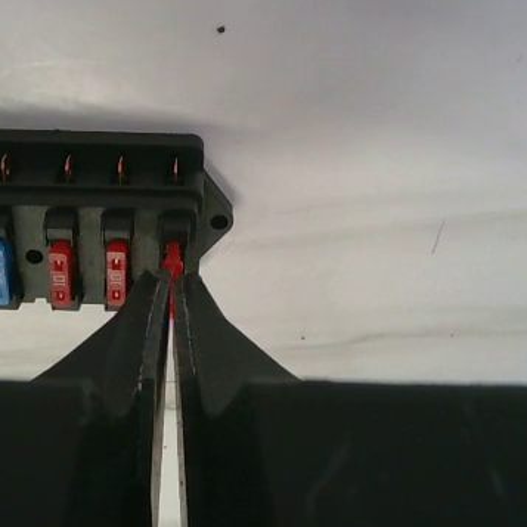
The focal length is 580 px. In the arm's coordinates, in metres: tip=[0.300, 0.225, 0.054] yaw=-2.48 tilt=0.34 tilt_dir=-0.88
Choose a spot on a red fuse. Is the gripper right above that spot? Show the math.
Red fuse: pixel (61, 250)
Going straight down, the gripper lands at: (161, 250)
Error right in the picture ≈ -0.028 m
Error up in the picture ≈ 0.002 m
Picture right, in the arm's axes = (cos(yaw), sin(yaw)) = (cos(-2.48), sin(-2.48)) = (-0.789, -0.614)
Picture up, in the arm's axes = (-sin(yaw), cos(yaw)) = (0.614, -0.789)
Move = error right · picture right + error up · picture up = -0.028 · (-0.789, -0.614) + 0.002 · (0.614, -0.789) = (0.023, 0.016) m
Target = tip + move = (0.300, 0.225) + (0.023, 0.016) = (0.323, 0.241) m
Length of the move = √(0.023² + 0.016²) = 0.028 m
Lined up (within 0.02 m)? 0.028 ≥ 0.02, so no
